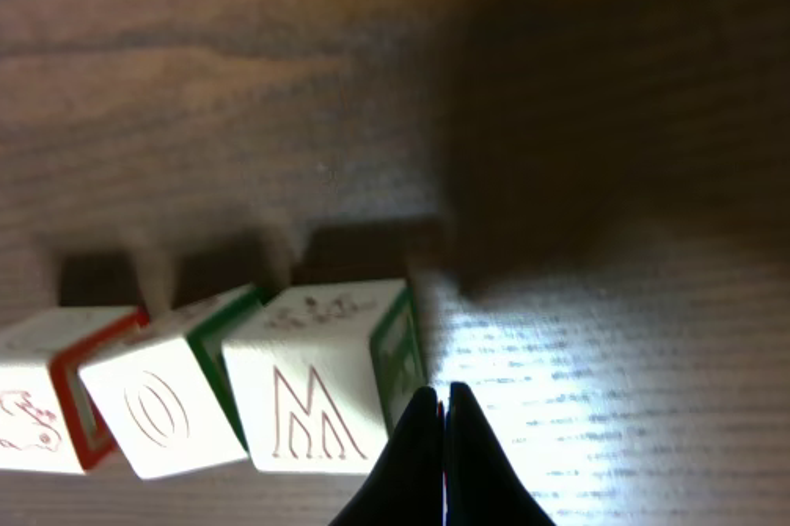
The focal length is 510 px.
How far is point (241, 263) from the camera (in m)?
0.125
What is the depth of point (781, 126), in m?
0.093
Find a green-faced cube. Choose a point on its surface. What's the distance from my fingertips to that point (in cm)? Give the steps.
Where the fingertips would meet: at (432, 428), depth ≈ 9.5 cm
Green-faced cube: at (324, 366), depth ≈ 9.2 cm
Ahead = object depth − fingertip depth = 9.2 − 9.5 = -0.3 cm
Right of the fingertips ≈ -2.0 cm
Down from the fingertips ≈ -1.2 cm
Distance = √(ahead² + right² + down²) = √((-0.3)² + (-2.0)² + (-1.2)²) = 2.4 cm
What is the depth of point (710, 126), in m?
0.095
